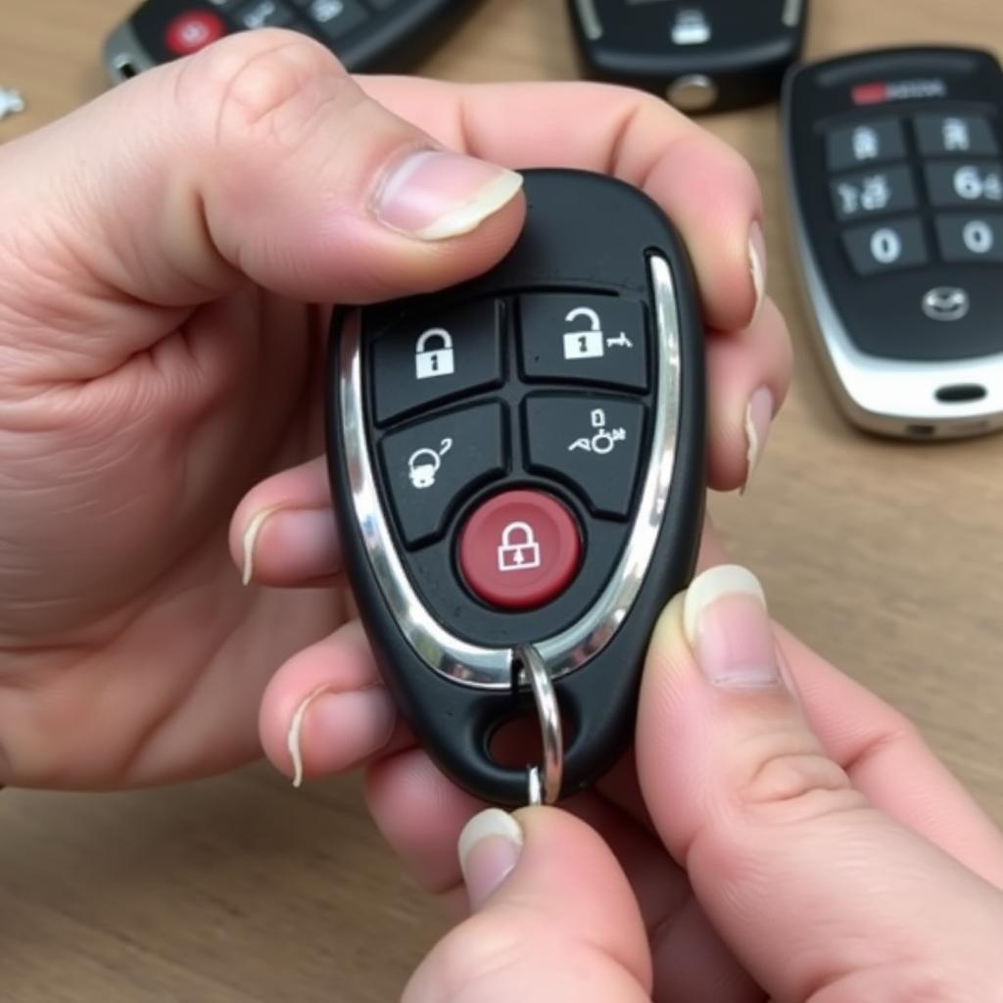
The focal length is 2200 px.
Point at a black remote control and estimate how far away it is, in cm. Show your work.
Position in the image: (528, 475)
Opposite edges: (472, 791), (573, 174)
Size in pixels = sqrt((573 - 472)**2 + (791 - 174)**2) = 625 px
Actual size ~ 7.1 cm
Depth = focal length * actual size / size in pixels = 2200 * 7.1 / 625 = 25.0 cm
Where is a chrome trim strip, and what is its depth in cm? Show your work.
Position in the image: (622, 577)
Opposite edges: (393, 616), (679, 400)
Size in pixels = sqrt((679 - 393)**2 + (616 - 400)**2) = 358 px
Actual size ~ 4.0 cm
Depth = focal length * actual size / size in pixels = 2200 * 4.0 / 358 = 24.6 cm
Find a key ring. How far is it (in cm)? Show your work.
Position in the image: (547, 728)
Opposite edges: (531, 644), (550, 802)
Size in pixels = sqrt((550 - 531)**2 + (802 - 644)**2) = 159 px
Actual size ~ 1.7 cm
Depth = focal length * actual size / size in pixels = 2200 * 1.7 / 159 = 23.5 cm
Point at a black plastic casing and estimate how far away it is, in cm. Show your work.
Position in the image: (608, 681)
Opposite edges: (493, 801), (597, 174)
Size in pixels = sqrt((597 - 493)**2 + (801 - 174)**2) = 636 px
Actual size ~ 7.2 cm
Depth = focal length * actual size / size in pixels = 2200 * 7.2 / 636 = 24.9 cm
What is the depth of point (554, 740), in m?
0.23
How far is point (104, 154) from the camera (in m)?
0.26
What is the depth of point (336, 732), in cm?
26.6
